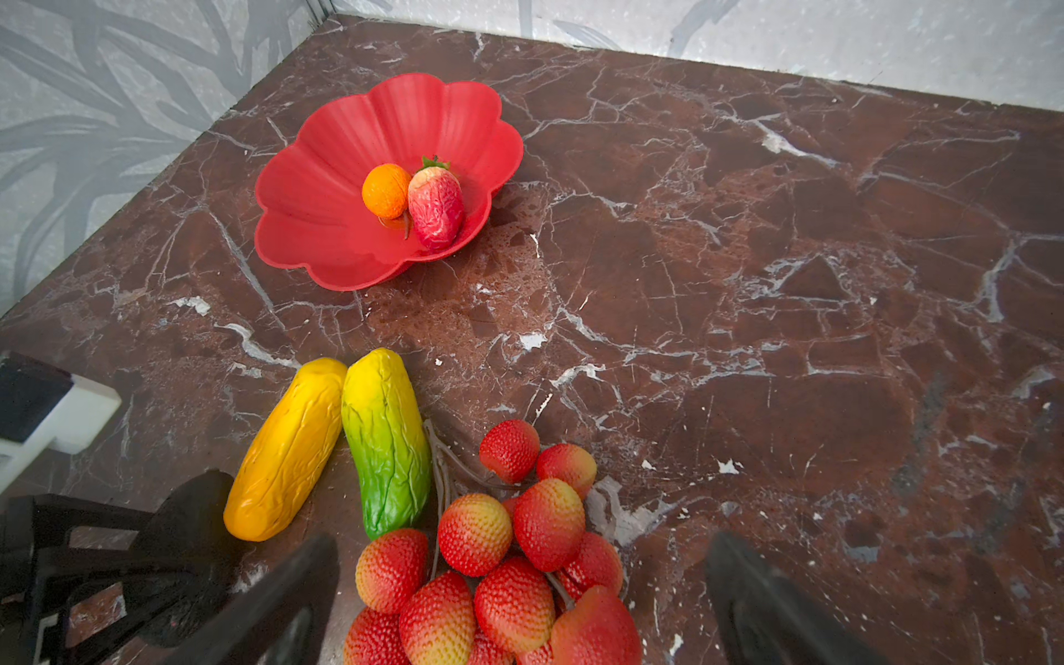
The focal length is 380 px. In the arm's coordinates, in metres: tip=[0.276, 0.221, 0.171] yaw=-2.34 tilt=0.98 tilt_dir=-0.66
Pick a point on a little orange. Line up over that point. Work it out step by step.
Little orange: at (385, 183)
Spot straight below the gripper: (547, 552)
Error right in the image ≈ -0.137 m
Error up in the image ≈ 0.279 m
Image right, in the arm's axes = (cos(yaw), sin(yaw)) = (cos(-2.34), sin(-2.34)) = (-0.696, -0.718)
Image up, in the arm's axes = (-sin(yaw), cos(yaw)) = (0.718, -0.696)
Move = error right × image right + error up × image up = -0.137 × (-0.696, -0.718) + 0.279 × (0.718, -0.696) = (0.296, -0.096) m
New position = tip + move = (0.276, 0.221) + (0.296, -0.096) = (0.572, 0.125) m
Length of the move = √(0.296² + (-0.096)²) = 0.311 m
Lined up before the move (within 0.02 m)? 0.311 ≥ 0.02, so no
